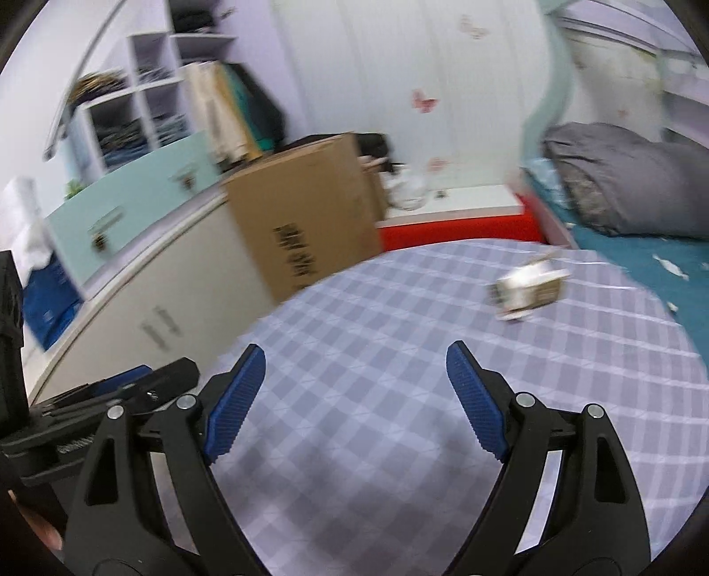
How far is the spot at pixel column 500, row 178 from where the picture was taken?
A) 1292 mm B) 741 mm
A

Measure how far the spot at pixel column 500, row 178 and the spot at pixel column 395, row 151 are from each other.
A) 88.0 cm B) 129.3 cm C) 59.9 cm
C

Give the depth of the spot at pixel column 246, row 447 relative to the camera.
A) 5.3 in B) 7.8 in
B

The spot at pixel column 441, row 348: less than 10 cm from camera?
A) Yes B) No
B

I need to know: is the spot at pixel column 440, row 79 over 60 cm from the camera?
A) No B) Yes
B

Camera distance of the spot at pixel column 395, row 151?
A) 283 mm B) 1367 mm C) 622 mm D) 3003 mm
B

